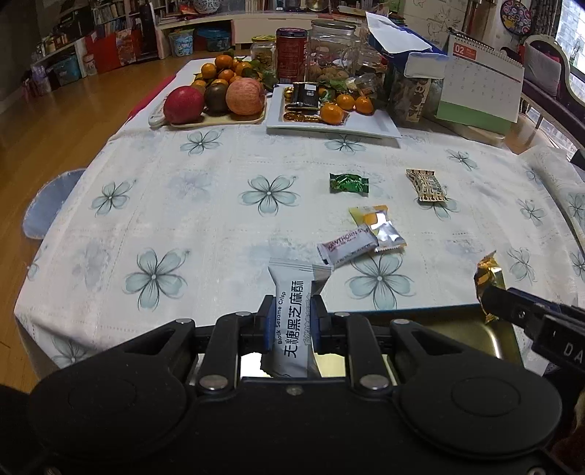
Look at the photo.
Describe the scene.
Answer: A table with a white floral tablecloth holds several small wrapped snack bars and packets. Fruit, jars and a desk calendar stand along the far side. A black gripper is in the foreground, near a tray at the table's near edge.
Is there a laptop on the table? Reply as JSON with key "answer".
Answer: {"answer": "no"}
As seen in the photo, which lies farther from the camera: the spot at pixel (357, 103) or the spot at pixel (71, 220)?
Answer: spot at pixel (357, 103)
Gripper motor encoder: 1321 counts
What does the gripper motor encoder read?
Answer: 1321 counts
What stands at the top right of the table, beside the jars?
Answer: A desk calendar
